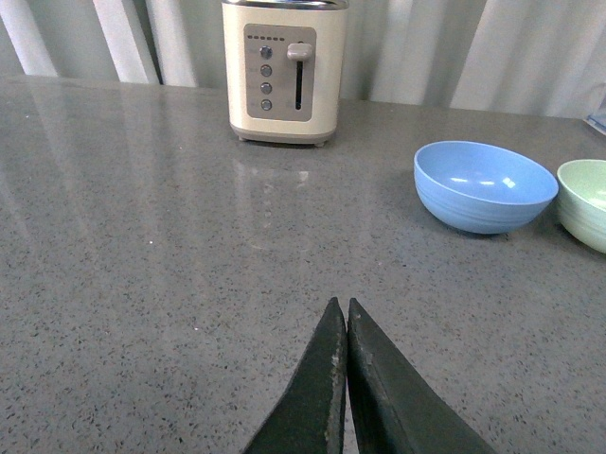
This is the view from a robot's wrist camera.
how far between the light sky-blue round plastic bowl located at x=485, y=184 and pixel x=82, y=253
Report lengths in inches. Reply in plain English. About 16.2 in apart.
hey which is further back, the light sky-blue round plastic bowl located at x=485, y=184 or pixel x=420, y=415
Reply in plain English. The light sky-blue round plastic bowl located at x=485, y=184 is further.
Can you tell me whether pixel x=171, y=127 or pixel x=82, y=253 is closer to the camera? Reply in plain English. Pixel x=82, y=253, I think.
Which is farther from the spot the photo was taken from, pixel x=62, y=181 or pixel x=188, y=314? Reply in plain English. My answer is pixel x=62, y=181.
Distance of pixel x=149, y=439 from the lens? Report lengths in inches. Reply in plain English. Somewhere near 8.1 in.
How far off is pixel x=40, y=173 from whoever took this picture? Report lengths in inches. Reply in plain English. Pixel x=40, y=173 sits about 17.5 in away.
